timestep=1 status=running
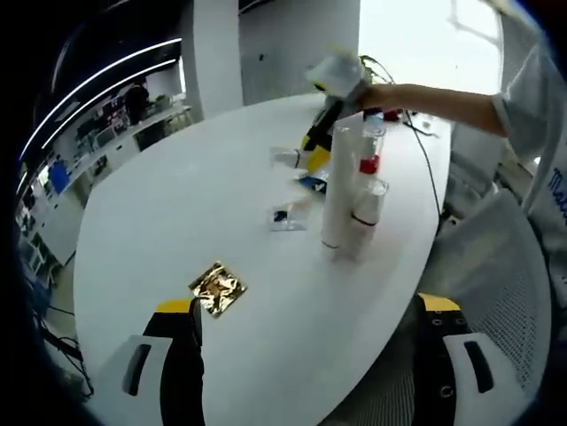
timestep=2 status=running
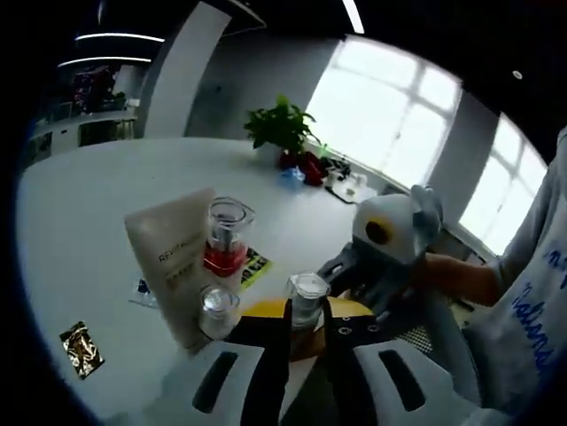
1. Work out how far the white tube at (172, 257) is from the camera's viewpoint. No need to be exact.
Approx. 8 cm
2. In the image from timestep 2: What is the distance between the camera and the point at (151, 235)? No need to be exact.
Approx. 7 cm
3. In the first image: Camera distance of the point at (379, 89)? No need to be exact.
Approx. 22 cm
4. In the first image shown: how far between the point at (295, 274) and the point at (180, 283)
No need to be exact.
Approx. 17 cm
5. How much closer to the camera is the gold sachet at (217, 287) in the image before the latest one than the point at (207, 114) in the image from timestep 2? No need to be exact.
225 cm
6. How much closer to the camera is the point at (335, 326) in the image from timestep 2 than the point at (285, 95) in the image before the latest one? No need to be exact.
240 cm
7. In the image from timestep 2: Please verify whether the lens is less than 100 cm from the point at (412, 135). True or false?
False
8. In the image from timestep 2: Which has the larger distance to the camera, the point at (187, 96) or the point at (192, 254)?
The point at (187, 96)
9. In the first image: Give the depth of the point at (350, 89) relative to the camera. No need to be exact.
Approx. 20 cm
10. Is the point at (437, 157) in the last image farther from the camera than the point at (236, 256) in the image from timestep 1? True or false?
True
